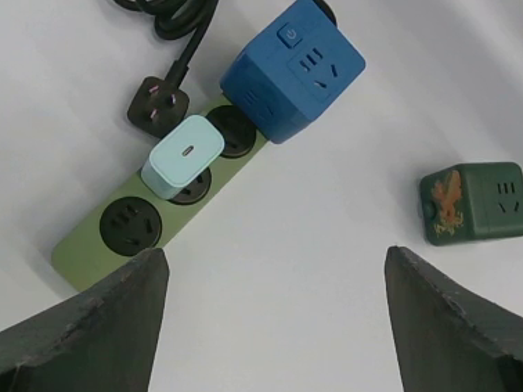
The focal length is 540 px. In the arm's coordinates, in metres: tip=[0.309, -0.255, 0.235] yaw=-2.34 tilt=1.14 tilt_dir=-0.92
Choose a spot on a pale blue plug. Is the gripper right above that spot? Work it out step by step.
Pale blue plug: pixel (187, 151)
Going straight down, the gripper lands at: (170, 301)
Gap right in the picture ≈ -0.004 m
Gap up in the picture ≈ 0.080 m
Picture right, in the arm's axes = (cos(yaw), sin(yaw)) = (cos(-2.34), sin(-2.34)) = (-0.696, -0.718)
Picture up, in the arm's axes = (-sin(yaw), cos(yaw)) = (0.718, -0.696)
Move = gap right × picture right + gap up × picture up = -0.004 × (-0.696, -0.718) + 0.080 × (0.718, -0.696) = (0.060, -0.053) m
Goal = tip + move = (0.309, -0.255) + (0.060, -0.053) = (0.369, -0.308) m
Distance to move = √(0.060² + (-0.053)²) = 0.080 m
Lined up (within 0.02 m)? 0.080 ≥ 0.02, so no
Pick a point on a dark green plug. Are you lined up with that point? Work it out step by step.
Dark green plug: pixel (473, 201)
Going straight down, the gripper lands at: (170, 301)
Gap right in the picture ≈ 0.203 m
Gap up in the picture ≈ 0.070 m
Picture right, in the arm's axes = (cos(yaw), sin(yaw)) = (cos(-2.34), sin(-2.34)) = (-0.696, -0.718)
Picture up, in the arm's axes = (-sin(yaw), cos(yaw)) = (0.718, -0.696)
Move = gap right × picture right + gap up × picture up = 0.203 × (-0.696, -0.718) + 0.070 × (0.718, -0.696) = (-0.091, -0.194) m
Goal = tip + move = (0.309, -0.255) + (-0.091, -0.194) = (0.218, -0.449) m
Distance to move = √((-0.091)² + (-0.194)²) = 0.214 m
Lined up (within 0.02 m)? 0.214 ≥ 0.02, so no
